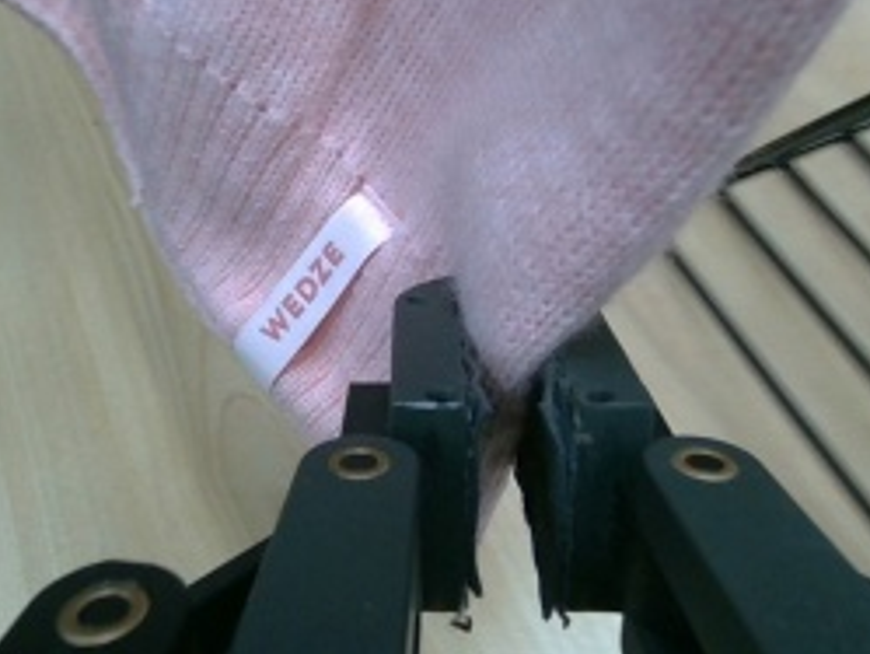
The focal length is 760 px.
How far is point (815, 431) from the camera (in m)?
0.236
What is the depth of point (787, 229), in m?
0.277
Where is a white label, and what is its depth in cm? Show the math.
Location: (295, 309)
Endpoints: (288, 269), (335, 306)
Size in pixels = sqrt((335 - 288)^2 + (306 - 269)^2) = 60 px
Real size: about 1.2 cm
Depth = focal length * real size / size in pixels = 760 * 1.2 / 60 = 15.2 cm
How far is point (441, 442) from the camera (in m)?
0.077
